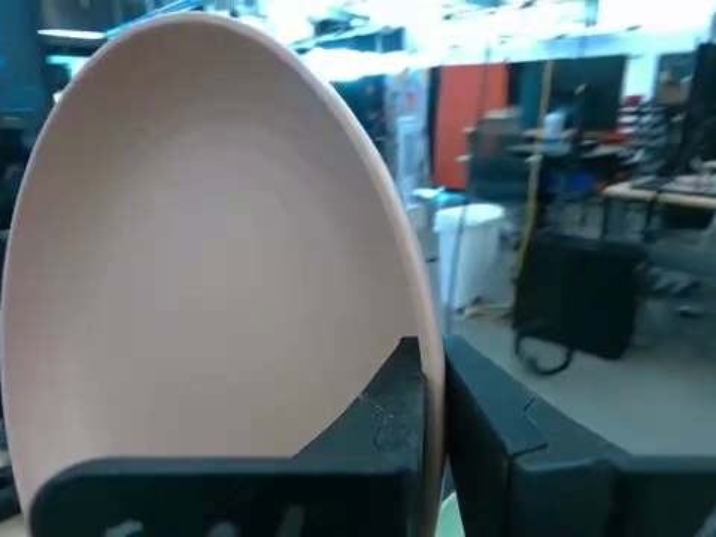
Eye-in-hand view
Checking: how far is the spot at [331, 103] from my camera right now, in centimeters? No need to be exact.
10
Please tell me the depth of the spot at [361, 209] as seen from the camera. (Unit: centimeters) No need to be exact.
12
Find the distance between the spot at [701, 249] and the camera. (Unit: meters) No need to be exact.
2.51
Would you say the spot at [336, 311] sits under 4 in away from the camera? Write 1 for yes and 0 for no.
0
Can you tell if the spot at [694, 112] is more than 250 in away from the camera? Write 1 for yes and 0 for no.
0
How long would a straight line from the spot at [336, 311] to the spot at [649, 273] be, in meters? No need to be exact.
2.95
